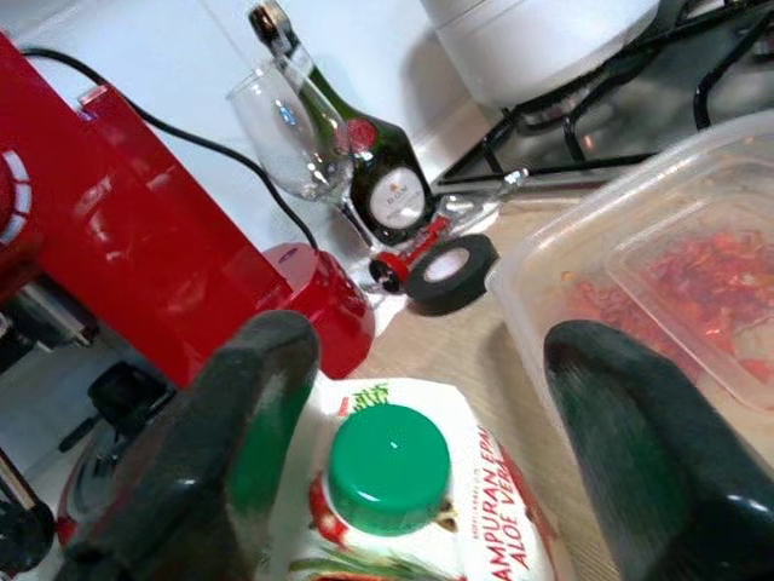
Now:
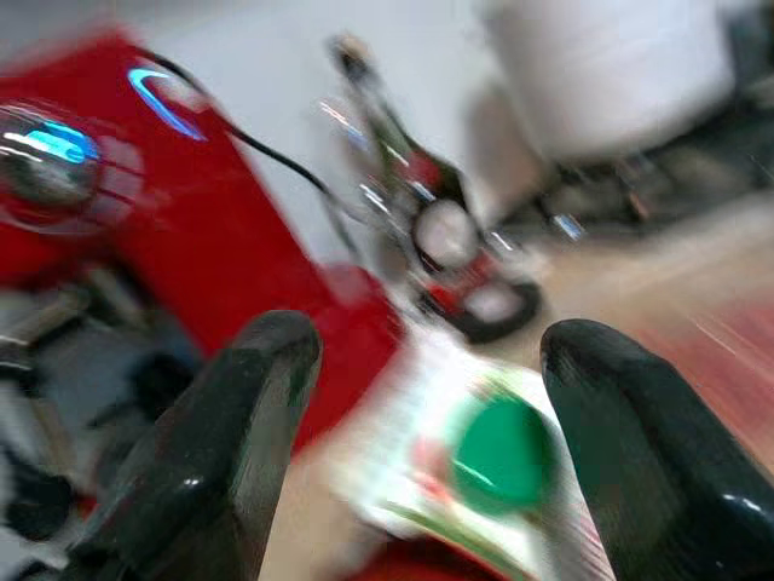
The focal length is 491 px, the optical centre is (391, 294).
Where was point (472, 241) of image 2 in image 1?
[425, 202]
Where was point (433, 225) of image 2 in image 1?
[384, 192]
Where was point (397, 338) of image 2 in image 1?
[361, 319]
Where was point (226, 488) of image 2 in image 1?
on the gripper
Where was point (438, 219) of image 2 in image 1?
[387, 185]
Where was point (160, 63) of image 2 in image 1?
[56, 58]
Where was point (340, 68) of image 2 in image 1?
[260, 39]
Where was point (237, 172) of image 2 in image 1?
[161, 166]
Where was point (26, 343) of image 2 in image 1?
out of view
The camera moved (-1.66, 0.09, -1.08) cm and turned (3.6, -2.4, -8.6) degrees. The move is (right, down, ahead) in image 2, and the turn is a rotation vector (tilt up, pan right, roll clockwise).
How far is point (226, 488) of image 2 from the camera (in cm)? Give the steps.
In image 1: it moves with the camera, so can't triangulate
Depth ≈ 5.8 cm
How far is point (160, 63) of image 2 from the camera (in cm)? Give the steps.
In image 1: (56, 58)
Lens distortion: small
With the camera's turn undone = (56, 58) rotated by (-3.6, 2.4, 8.6) degrees = (129, 57)
Parallax in x = 129 - 160 = -31 px
Pixels from centre = 129 - 391 = -262 px
Depth = (focal length * move right - pixels from centre * move ahead) / parallax = (491 * (-1.66) - (-262) * (-1.08)) / (-31) = (-815.06 - 282.96) / (-31) = -1098.02 / (-31) = 35.4 cm
